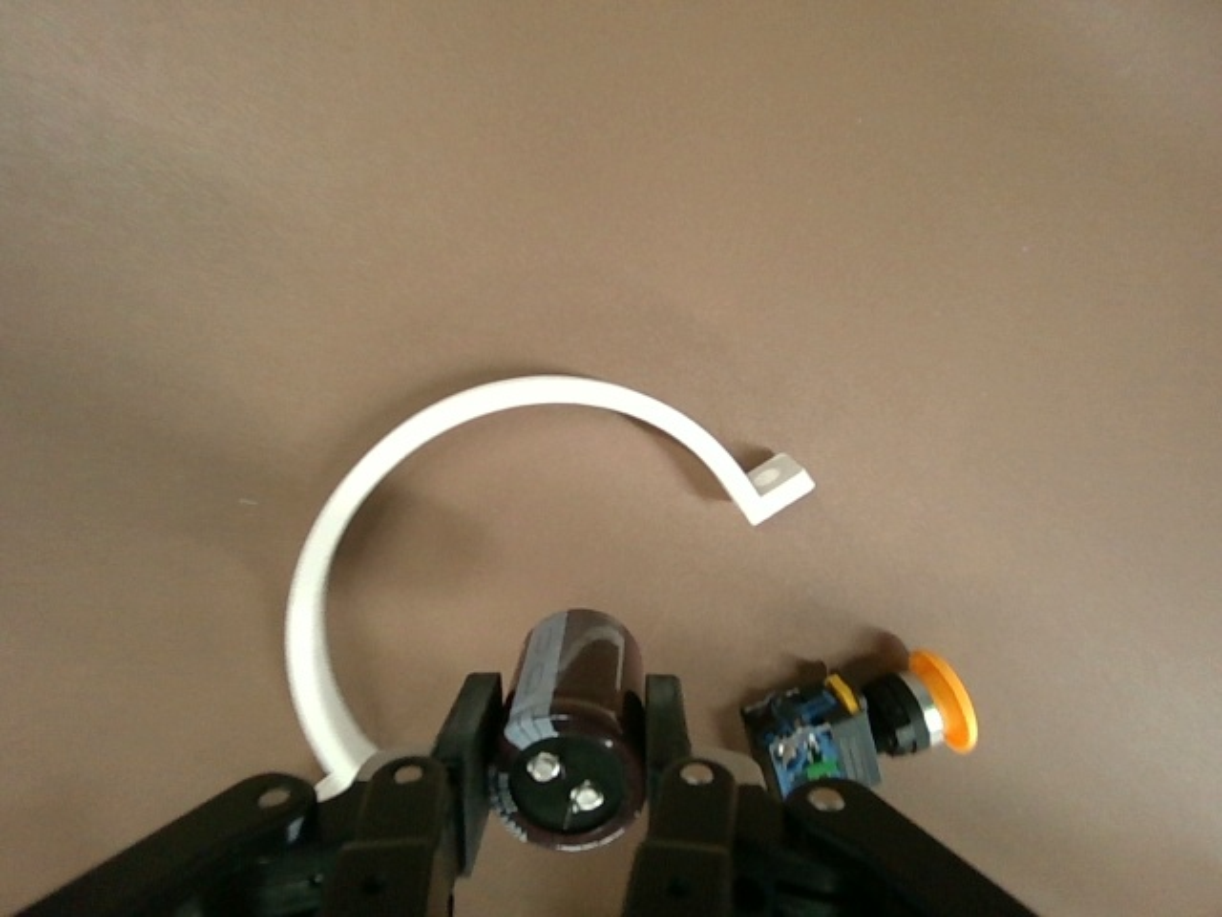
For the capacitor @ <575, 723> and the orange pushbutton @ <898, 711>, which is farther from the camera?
the orange pushbutton

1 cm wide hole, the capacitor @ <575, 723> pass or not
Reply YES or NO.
NO

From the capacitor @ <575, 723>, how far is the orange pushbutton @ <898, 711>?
approx. 17.4 cm

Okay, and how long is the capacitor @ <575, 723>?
approx. 5.1 cm

